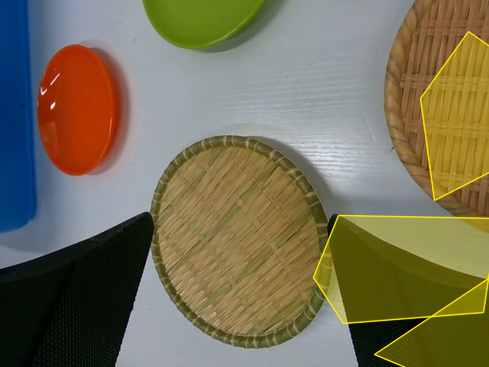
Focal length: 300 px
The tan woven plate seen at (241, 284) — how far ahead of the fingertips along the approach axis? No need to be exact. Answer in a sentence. Looking down the gripper's axis, the fingertips are behind the tan woven plate seen at (241, 284) by 2 cm.
